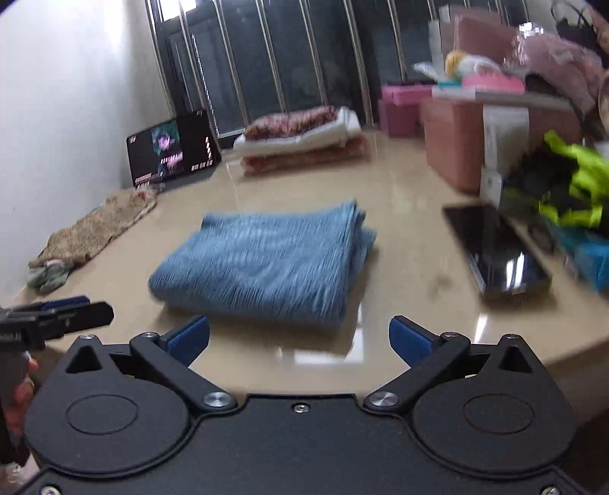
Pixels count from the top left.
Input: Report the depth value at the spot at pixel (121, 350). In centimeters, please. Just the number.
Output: 7.3
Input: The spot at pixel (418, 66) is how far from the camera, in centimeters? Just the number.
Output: 62.0
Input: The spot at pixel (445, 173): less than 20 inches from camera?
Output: yes
